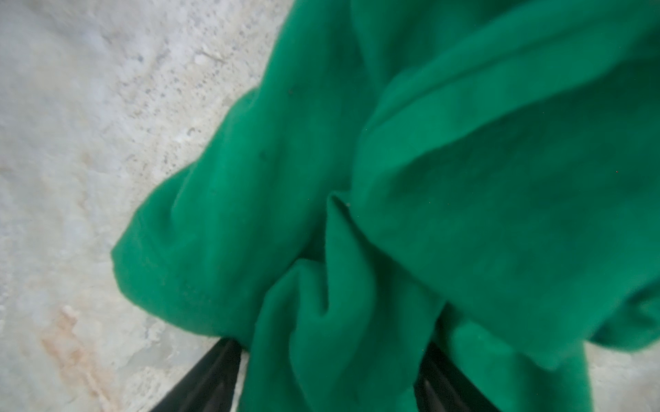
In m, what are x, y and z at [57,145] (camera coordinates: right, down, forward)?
(-0.102, -0.023, 0.088)

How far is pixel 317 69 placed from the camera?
73 millimetres

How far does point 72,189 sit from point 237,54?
3.18 inches

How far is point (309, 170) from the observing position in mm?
76

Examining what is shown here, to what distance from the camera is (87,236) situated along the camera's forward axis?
3.60 inches

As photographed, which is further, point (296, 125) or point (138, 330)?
point (138, 330)

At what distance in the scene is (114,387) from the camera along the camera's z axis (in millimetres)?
98

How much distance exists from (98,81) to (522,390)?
189 millimetres

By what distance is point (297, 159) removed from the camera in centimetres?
7.5

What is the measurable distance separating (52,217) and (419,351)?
14.3cm

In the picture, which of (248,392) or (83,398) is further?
(83,398)

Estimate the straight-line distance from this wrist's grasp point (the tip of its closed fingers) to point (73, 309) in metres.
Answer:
0.104

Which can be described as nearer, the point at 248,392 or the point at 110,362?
the point at 248,392

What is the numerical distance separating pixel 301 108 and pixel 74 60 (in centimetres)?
8.8

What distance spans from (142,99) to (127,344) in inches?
3.68

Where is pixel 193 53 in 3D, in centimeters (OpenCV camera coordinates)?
(-4.9, -5.4, 8.5)

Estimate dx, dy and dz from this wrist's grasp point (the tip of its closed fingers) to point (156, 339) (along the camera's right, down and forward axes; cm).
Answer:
(-7.0, 0.0, 0.2)

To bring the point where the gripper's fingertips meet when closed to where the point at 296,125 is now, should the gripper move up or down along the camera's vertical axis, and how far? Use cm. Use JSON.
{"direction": "up", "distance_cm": 7.6}

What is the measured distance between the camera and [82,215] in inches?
3.57

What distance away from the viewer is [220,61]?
3.35 inches

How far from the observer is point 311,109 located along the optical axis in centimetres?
7.4

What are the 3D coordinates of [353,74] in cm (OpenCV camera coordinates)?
(0.9, -4.1, 7.4)

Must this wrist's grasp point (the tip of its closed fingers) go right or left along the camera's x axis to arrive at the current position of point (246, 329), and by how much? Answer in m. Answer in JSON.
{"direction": "left", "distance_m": 0.027}

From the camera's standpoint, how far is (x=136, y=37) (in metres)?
0.084
